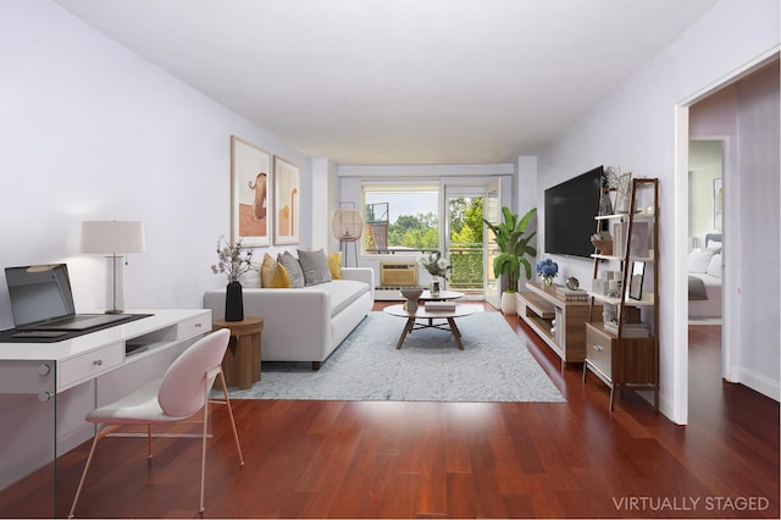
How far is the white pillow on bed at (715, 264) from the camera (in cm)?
723.8
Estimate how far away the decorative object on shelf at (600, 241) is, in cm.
407.0
